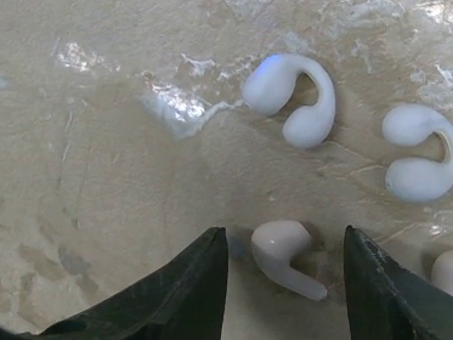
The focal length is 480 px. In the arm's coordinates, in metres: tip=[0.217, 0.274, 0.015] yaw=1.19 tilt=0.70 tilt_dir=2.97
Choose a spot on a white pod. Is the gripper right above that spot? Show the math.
White pod: pixel (281, 241)
Going straight down, the gripper lands at: (284, 238)
Offset right in the image ~ 0.000 m
Offset up in the image ~ 0.000 m
Image right, in the arm's axes = (cos(yaw), sin(yaw)) = (cos(1.19), sin(1.19)) = (0.372, 0.928)
Image up, in the arm's axes = (-sin(yaw), cos(yaw)) = (-0.928, 0.372)
Move = offset right * image right + offset up * image up = 0.000 * (0.372, 0.928) + 0.000 * (-0.928, 0.372) = (0.000, 0.000) m
Target = tip + move = (0.217, 0.274) + (0.000, 0.000) = (0.217, 0.274) m
Distance to move = sqrt(0.000**2 + 0.000**2) = 0.000 m
Lined up (within 0.02 m)? 0.000 < 0.02, so yes
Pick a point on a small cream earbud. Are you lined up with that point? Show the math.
Small cream earbud: pixel (413, 179)
Going straight down, the gripper lands at: (284, 238)
Offset right in the image ~ 0.038 m
Offset up in the image ~ 0.022 m
Image right, in the arm's axes = (cos(yaw), sin(yaw)) = (cos(1.19), sin(1.19)) = (0.372, 0.928)
Image up, in the arm's axes = (-sin(yaw), cos(yaw)) = (-0.928, 0.372)
Move = offset right * image right + offset up * image up = 0.038 * (0.372, 0.928) + 0.022 * (-0.928, 0.372) = (-0.006, 0.043) m
Target = tip + move = (0.217, 0.274) + (-0.006, 0.043) = (0.211, 0.317) m
Distance to move = sqrt((-0.006)**2 + 0.043**2) = 0.043 m
Lined up (within 0.02 m)? 0.043 >= 0.02, so no
